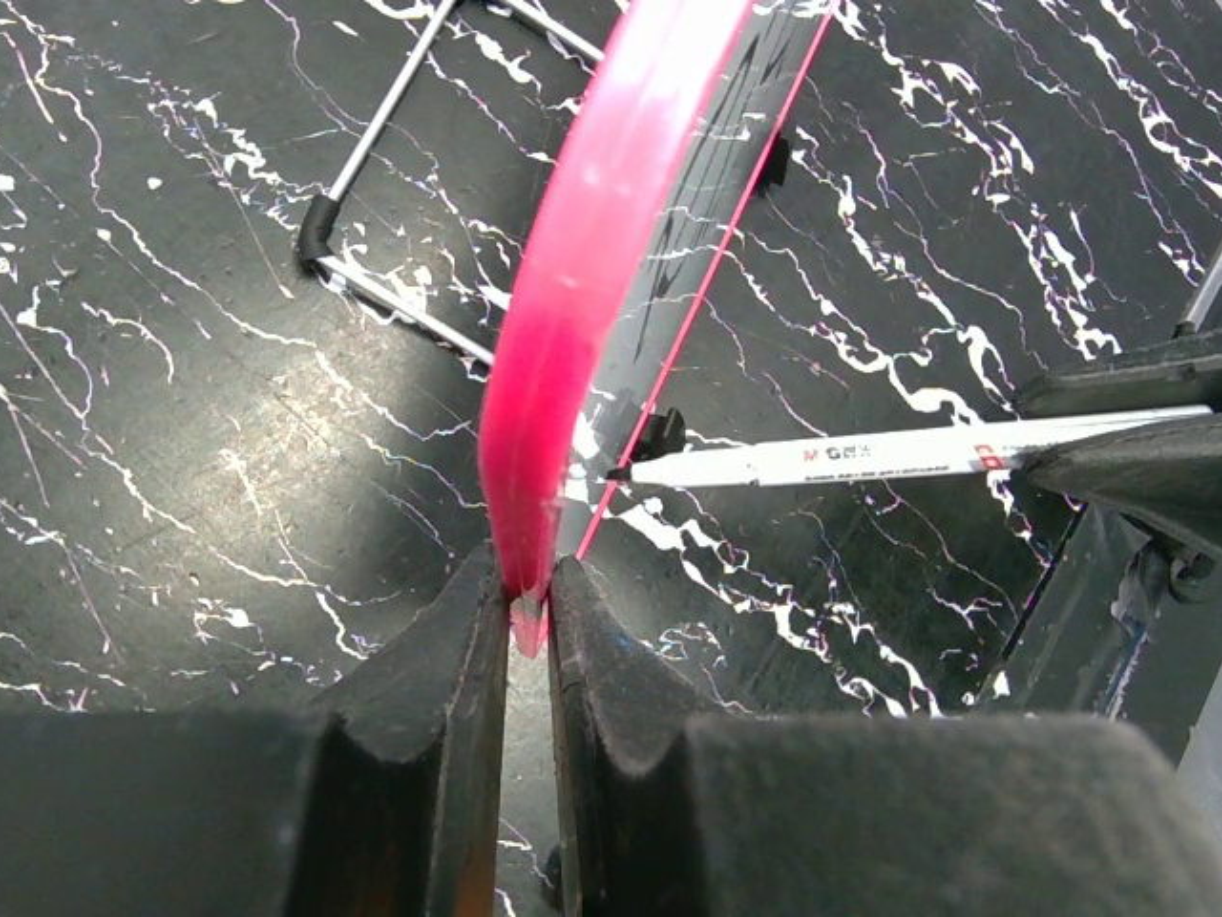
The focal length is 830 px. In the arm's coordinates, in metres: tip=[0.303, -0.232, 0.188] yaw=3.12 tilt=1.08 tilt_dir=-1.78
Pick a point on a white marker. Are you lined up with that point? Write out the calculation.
White marker: at (990, 447)
Where the gripper would land if lowered straight down: (380, 586)
Offset right in the picture ≈ 0.099 m
Offset up in the picture ≈ 0.026 m
Picture right, in the arm's axes = (cos(yaw), sin(yaw)) = (cos(3.12), sin(3.12)) = (-1.000, 0.022)
Picture up, in the arm's axes = (-sin(yaw), cos(yaw)) = (-0.022, -1.000)
Move = offset right × picture right + offset up × picture up = 0.099 × (-1.000, 0.022) + 0.026 × (-0.022, -1.000) = (-0.100, -0.024) m
Goal = tip + move = (0.303, -0.232) + (-0.100, -0.024) = (0.203, -0.256) m
Distance to move = √((-0.100)² + (-0.024)²) = 0.103 m
Lined up (within 0.02 m)? 0.103 ≥ 0.02, so no
